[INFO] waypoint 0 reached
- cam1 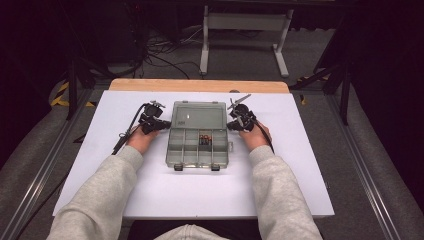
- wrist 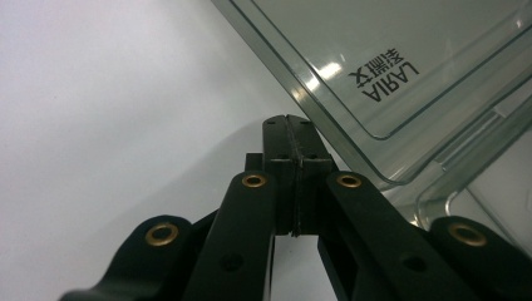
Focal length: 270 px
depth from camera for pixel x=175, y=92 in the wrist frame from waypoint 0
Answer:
Roughly 4.5 in.
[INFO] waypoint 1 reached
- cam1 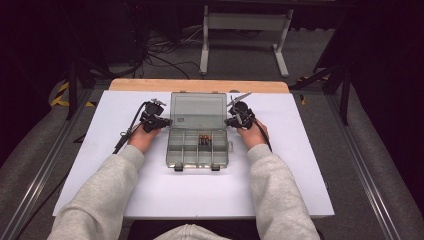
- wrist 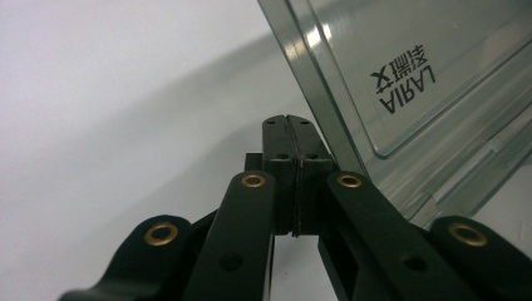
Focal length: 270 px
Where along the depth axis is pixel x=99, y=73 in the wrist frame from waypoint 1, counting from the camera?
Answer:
It's 4.7 in away.
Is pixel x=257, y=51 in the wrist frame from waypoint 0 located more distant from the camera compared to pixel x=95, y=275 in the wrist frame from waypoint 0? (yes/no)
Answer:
yes
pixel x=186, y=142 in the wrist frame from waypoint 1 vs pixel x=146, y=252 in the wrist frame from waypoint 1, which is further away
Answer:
Pixel x=186, y=142 in the wrist frame from waypoint 1 is more distant.
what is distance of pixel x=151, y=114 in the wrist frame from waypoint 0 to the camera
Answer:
Around 4.3 in.
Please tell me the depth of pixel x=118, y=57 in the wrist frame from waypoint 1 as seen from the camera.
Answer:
Pixel x=118, y=57 in the wrist frame from waypoint 1 sits about 4.8 in away.
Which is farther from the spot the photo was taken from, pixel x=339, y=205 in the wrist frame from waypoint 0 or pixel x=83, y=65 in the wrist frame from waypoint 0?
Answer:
It's pixel x=83, y=65 in the wrist frame from waypoint 0.
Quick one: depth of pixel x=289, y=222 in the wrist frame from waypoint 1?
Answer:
Roughly 3.4 in from the viewpoint.
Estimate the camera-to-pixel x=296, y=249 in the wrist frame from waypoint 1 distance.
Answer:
Pixel x=296, y=249 in the wrist frame from waypoint 1 sits about 4.2 in away.
